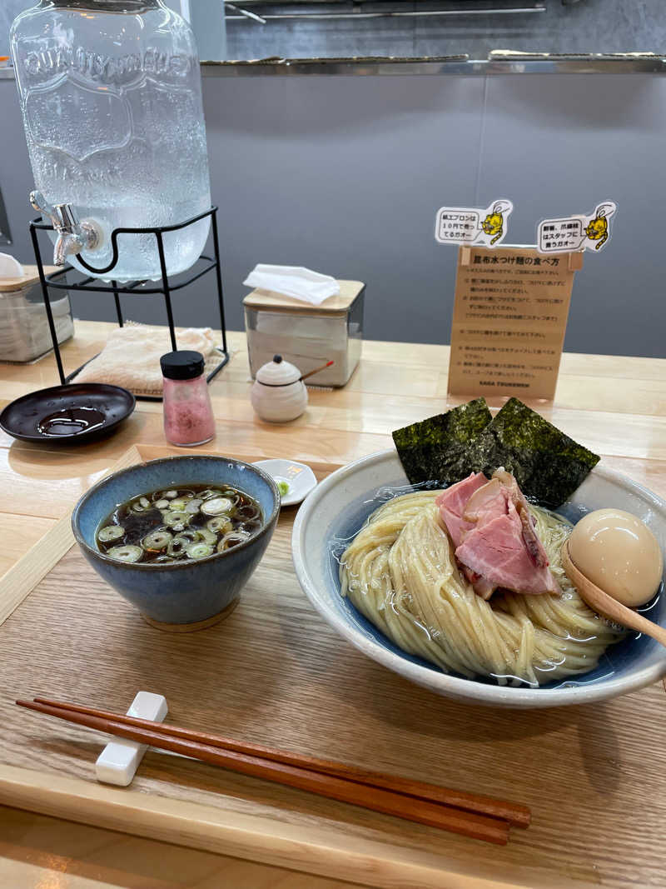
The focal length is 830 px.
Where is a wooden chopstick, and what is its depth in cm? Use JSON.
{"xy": [326, 766], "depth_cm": 40.2}
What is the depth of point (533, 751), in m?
0.414
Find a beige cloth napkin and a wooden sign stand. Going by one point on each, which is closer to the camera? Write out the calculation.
Beige cloth napkin: at (143, 357), depth ≈ 82.6 cm
Wooden sign stand: at (509, 320), depth ≈ 72.9 cm
Compare the depths: 72.9 < 82.6
Answer: wooden sign stand
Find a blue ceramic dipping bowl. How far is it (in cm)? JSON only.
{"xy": [178, 578], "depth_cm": 43.1}
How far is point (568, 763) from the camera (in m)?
0.409
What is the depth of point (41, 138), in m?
0.725
